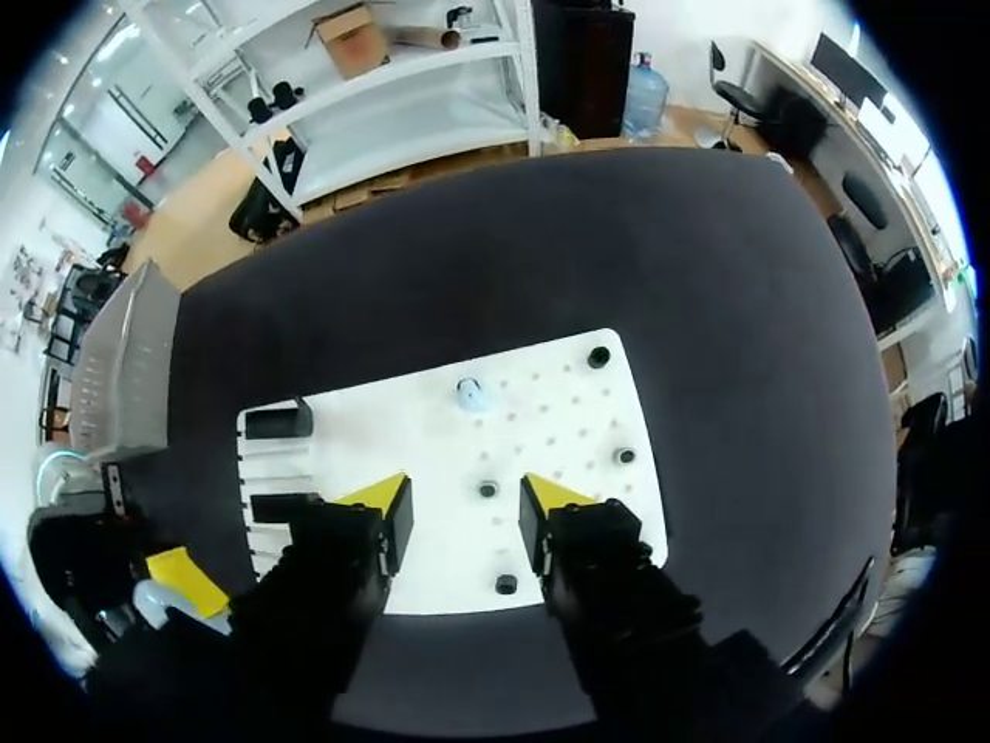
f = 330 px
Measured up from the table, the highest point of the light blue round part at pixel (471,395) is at 0.8 inches.
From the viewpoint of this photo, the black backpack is 48.1 inches away.
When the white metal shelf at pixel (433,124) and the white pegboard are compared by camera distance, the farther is the white metal shelf.
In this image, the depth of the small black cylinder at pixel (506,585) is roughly 6.1 inches.
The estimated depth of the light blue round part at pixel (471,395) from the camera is 7.5 inches.
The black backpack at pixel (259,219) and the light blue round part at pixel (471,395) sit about 64.1 inches from each other.
